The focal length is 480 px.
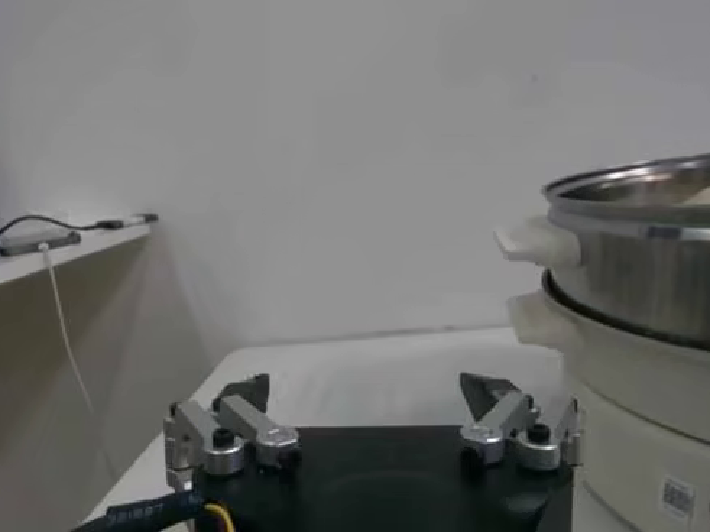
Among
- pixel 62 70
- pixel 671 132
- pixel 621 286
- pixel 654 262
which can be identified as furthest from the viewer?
pixel 62 70

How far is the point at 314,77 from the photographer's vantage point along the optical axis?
63.9 cm

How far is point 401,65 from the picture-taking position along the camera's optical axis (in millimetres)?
622

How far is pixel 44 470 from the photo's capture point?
0.86 metres

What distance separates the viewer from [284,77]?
644 mm

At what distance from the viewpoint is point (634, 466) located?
29.4cm

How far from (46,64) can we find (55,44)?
33mm

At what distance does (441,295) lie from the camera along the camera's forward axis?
27.11 inches

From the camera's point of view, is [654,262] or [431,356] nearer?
[654,262]

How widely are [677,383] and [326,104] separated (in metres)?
0.52

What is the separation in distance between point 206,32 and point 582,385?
2.038ft

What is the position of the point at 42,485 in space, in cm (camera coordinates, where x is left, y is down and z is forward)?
(59.5, 41.6, 87.1)

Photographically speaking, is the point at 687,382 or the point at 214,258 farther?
the point at 214,258

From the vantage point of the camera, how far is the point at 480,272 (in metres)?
0.67

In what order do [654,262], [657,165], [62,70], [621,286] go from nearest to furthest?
1. [654,262]
2. [621,286]
3. [657,165]
4. [62,70]

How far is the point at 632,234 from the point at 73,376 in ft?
2.83

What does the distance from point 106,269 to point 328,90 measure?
447mm

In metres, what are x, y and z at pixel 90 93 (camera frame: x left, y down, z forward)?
(0.388, -0.253, 0.684)

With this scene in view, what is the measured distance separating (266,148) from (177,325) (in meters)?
0.32

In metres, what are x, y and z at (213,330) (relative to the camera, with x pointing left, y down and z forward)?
(0.226, 0.102, 0.748)

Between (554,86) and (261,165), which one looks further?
(261,165)

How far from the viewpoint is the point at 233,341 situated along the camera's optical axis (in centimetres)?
74.9

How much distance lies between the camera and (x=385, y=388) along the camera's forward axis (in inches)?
21.72
